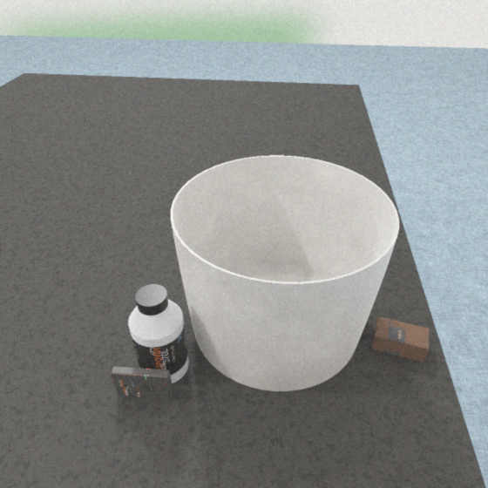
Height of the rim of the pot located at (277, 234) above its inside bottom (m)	0.164
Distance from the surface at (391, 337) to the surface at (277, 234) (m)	0.197
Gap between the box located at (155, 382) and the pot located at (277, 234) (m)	0.049
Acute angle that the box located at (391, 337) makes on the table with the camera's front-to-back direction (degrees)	71
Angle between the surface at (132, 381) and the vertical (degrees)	0
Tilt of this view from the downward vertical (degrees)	52
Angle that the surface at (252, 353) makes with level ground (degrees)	86
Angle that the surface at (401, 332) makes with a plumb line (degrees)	90
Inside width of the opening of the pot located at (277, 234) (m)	0.221
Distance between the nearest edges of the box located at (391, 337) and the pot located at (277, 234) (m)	0.015
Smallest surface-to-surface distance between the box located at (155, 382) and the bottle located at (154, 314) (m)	0.007
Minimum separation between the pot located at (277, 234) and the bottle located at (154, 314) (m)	0.011
